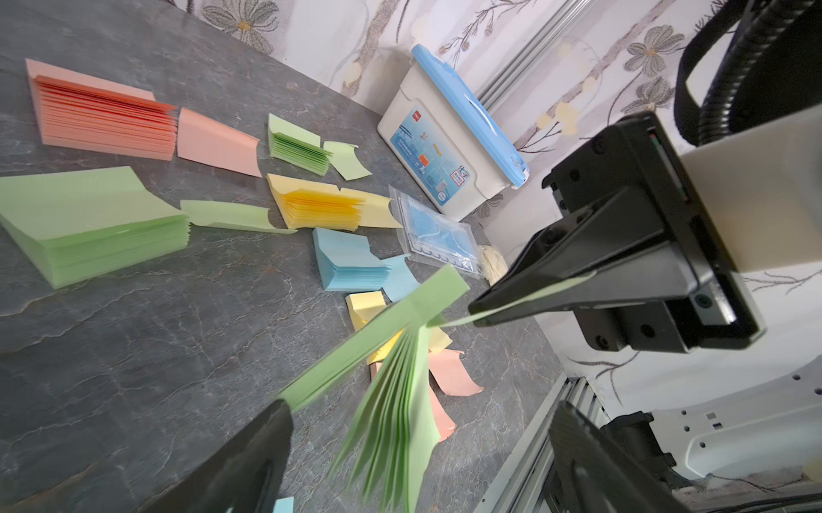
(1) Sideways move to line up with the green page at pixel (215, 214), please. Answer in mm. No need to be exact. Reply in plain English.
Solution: 191 millimetres to the left or so.
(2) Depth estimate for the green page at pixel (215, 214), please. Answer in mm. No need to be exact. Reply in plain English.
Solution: The green page at pixel (215, 214) sits about 271 millimetres away.
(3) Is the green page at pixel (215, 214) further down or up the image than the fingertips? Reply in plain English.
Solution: The green page at pixel (215, 214) is further up in the image.
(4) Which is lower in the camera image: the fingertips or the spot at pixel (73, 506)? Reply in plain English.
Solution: In the camera image, the spot at pixel (73, 506) appears lower than the fingertips.
